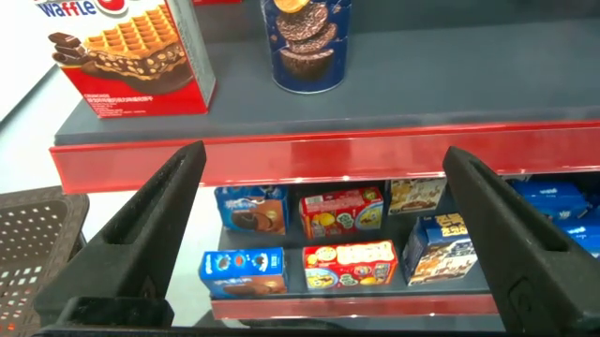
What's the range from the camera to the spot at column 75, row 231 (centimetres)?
It's about 25.7 cm away.
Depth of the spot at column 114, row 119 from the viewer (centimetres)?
The camera is 25.9 cm from the spot at column 114, row 119.
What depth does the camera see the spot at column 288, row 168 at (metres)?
0.249 m or so.
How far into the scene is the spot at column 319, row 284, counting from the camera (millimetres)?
Somewhere near 515 mm.
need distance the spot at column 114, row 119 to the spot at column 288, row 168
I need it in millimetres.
155 mm or so.
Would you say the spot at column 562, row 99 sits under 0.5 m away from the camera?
Yes.
